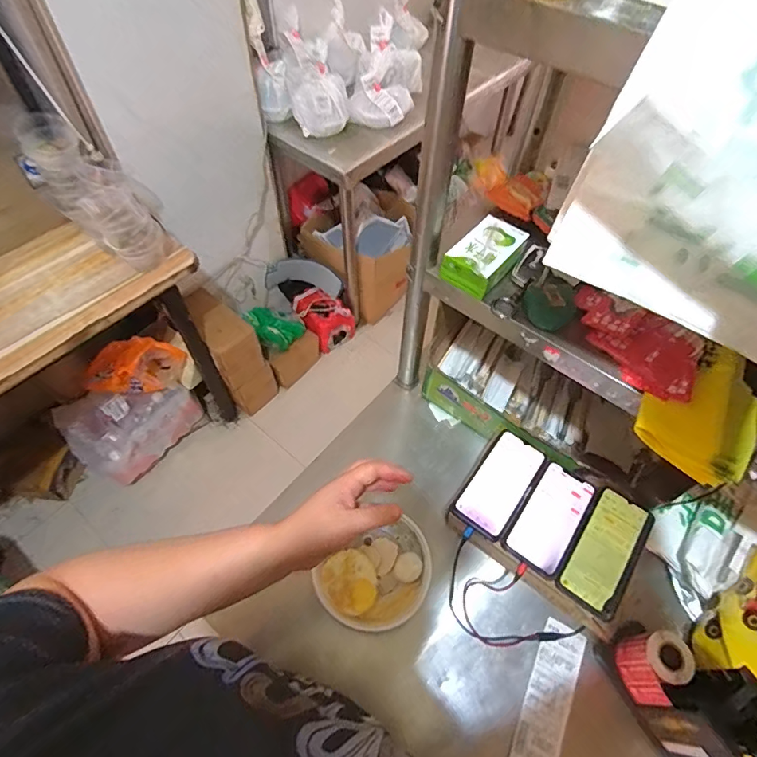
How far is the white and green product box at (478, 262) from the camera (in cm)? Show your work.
Edge pixels: (512, 224), (453, 286)
Real span parallel to the image plane ≈ 11.0 cm
Span in pixels = sqrt((512 - 453)^2 + (286 - 224)^2) = 86 px
Focal length ≈ 450 px
Depth = focal length * real span / span in pixels = 450 * 11.0 / 86 = 57.6 cm
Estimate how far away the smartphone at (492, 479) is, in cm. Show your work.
Edge pixels: (527, 443), (470, 527)
Real span parallel to the image plane ≈ 14.8 cm
Span in pixels = sqrt((527 - 470)^2 + (527 - 443)^2) = 102 px
Depth = focal length * real span / span in pixels = 450 * 14.8 / 102 = 65.3 cm
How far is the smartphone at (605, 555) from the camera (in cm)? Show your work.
Edge pixels: (632, 502), (580, 605)
Real span parallel to the image plane ≈ 15.6 cm
Span in pixels = sqrt((632 - 580)^2 + (605 - 502)^2) = 115 px
Depth = focal length * real span / span in pixels = 450 * 15.6 / 115 = 61.0 cm
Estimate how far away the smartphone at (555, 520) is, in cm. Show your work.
Edge pixels: (578, 479), (528, 566)
Real span parallel to the image plane ≈ 14.1 cm
Span in pixels = sqrt((578 - 528)^2 + (566 - 479)^2) = 100 px
Depth = focal length * real span / span in pixels = 450 * 14.1 / 100 = 63.5 cm
